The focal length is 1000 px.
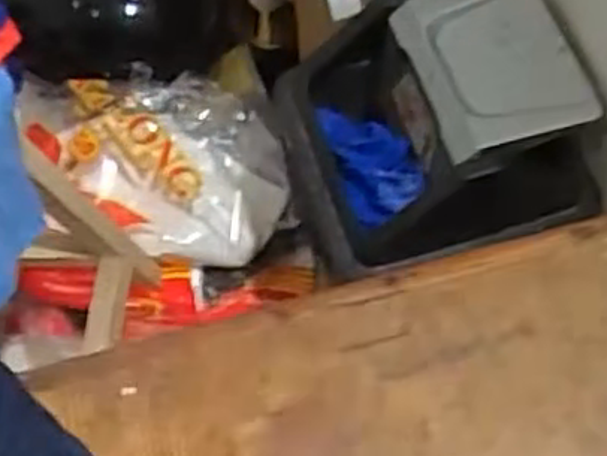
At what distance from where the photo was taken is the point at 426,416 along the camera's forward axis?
531 millimetres

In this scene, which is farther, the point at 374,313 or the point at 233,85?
the point at 233,85

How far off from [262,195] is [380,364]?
0.881m

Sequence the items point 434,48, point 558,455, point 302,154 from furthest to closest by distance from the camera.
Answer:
1. point 302,154
2. point 434,48
3. point 558,455

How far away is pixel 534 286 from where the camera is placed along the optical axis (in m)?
0.553

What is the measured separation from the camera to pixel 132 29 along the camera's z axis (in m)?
1.519

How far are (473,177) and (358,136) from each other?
0.493 feet

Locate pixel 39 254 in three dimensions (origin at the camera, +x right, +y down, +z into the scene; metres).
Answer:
(-0.346, 0.034, 1.342)

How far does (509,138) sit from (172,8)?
761 mm

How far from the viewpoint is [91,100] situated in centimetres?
143.7

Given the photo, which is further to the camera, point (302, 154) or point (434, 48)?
point (302, 154)

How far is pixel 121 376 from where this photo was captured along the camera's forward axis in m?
0.548

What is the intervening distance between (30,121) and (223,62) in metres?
0.301

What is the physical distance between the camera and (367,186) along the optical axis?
1.012m

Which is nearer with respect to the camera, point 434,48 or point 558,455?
point 558,455

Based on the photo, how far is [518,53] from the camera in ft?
3.090

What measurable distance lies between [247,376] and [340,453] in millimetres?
64

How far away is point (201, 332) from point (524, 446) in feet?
0.602

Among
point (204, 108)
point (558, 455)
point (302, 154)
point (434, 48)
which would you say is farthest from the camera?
point (204, 108)

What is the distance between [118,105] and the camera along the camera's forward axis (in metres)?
1.414

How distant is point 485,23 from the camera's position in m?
0.957

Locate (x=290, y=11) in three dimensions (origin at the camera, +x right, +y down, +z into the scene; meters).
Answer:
(-0.019, -0.322, 1.470)

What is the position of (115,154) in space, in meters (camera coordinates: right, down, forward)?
(-0.273, -0.108, 1.474)
